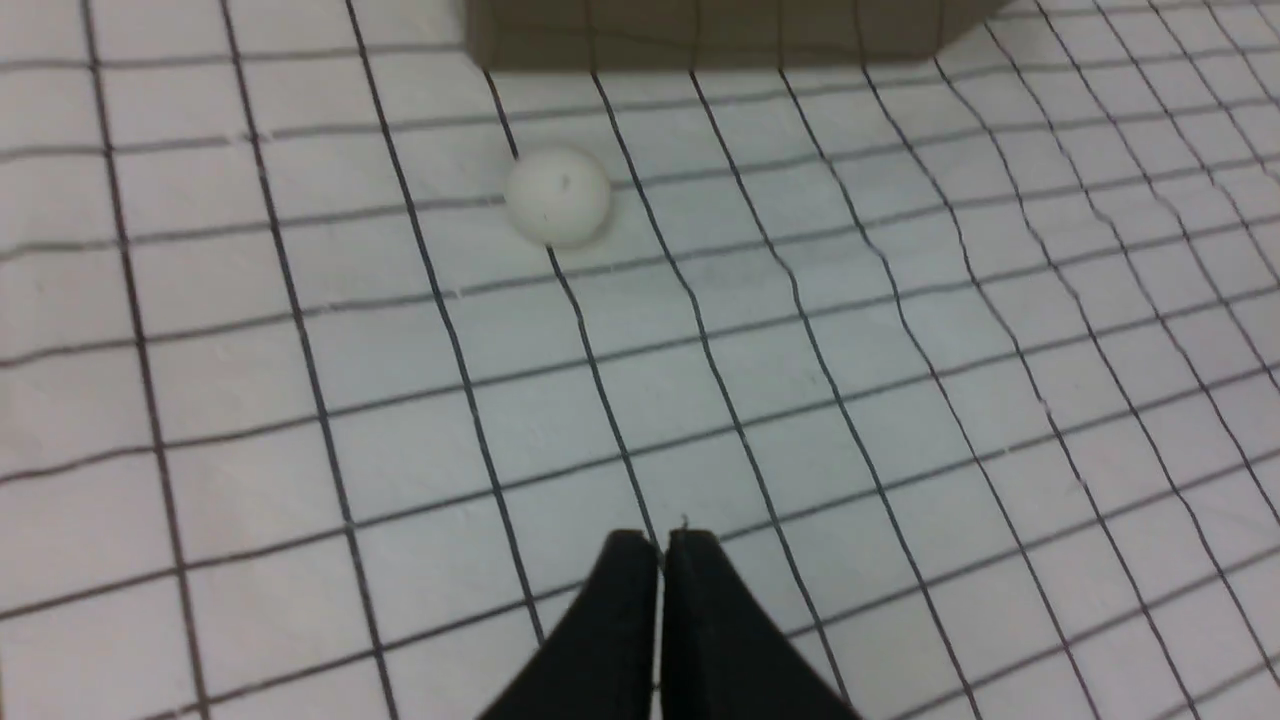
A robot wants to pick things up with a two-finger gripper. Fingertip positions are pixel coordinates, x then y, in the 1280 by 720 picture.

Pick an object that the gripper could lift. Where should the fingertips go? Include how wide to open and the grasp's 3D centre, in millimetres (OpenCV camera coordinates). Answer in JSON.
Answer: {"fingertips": [[466, 254], [646, 201]], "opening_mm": 81, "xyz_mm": [-33, -57, 356]}

